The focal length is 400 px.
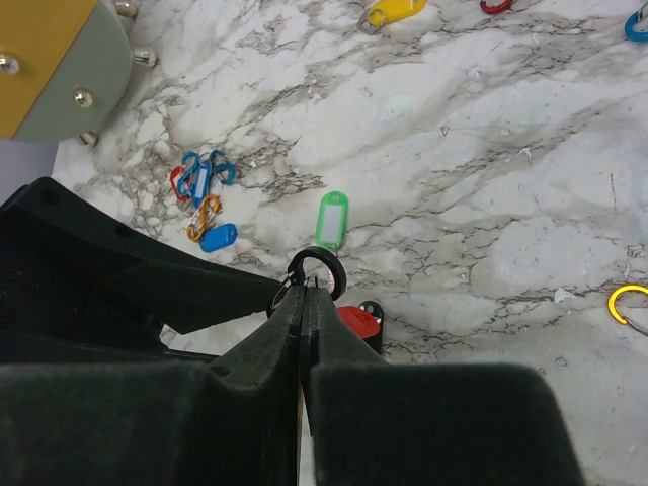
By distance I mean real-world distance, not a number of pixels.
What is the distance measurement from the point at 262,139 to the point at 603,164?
0.907 feet

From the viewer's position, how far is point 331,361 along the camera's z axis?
0.079m

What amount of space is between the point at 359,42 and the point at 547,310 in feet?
0.845

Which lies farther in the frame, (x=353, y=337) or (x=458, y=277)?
(x=458, y=277)

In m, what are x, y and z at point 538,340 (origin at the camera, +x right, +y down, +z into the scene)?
(0.123, 0.055, 0.229)

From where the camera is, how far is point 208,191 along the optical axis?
16.29 inches

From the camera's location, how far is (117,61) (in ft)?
1.581

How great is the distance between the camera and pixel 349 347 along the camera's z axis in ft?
0.285

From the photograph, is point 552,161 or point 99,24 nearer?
point 552,161

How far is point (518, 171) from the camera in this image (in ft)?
0.820

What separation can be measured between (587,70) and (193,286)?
257 millimetres

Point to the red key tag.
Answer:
(356, 322)

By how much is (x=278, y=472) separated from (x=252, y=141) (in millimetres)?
358

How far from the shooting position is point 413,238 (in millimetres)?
282

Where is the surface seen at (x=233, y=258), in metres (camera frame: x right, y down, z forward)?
(-0.088, 0.013, 0.378)

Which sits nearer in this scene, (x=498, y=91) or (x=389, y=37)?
(x=498, y=91)

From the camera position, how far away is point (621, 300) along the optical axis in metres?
0.210

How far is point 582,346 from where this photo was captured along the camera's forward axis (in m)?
0.216
